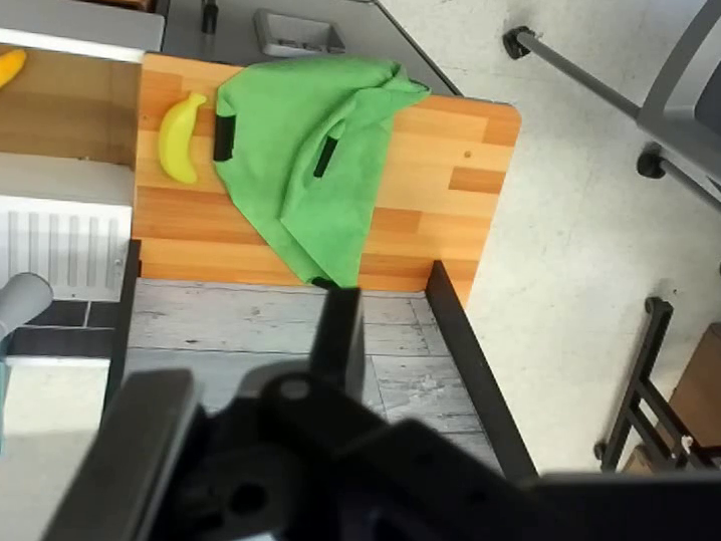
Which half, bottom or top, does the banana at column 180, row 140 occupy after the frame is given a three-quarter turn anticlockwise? top
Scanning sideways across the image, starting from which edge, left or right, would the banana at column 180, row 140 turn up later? right
